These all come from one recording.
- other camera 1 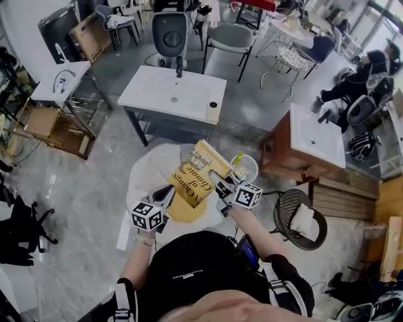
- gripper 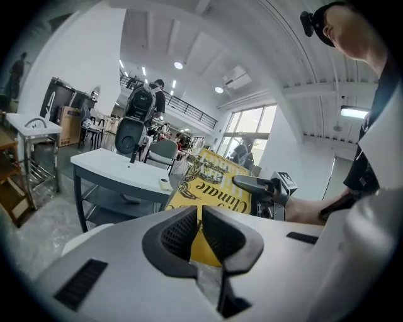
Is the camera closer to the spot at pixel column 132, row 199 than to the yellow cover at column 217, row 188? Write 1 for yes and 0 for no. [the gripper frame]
0
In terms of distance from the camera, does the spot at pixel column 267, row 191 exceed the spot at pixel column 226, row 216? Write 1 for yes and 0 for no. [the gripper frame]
1
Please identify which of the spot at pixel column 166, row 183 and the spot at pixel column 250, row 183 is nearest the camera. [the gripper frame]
spot at pixel column 250, row 183
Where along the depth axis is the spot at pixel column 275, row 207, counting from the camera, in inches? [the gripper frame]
7.0
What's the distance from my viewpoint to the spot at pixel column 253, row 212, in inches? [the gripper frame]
7.6
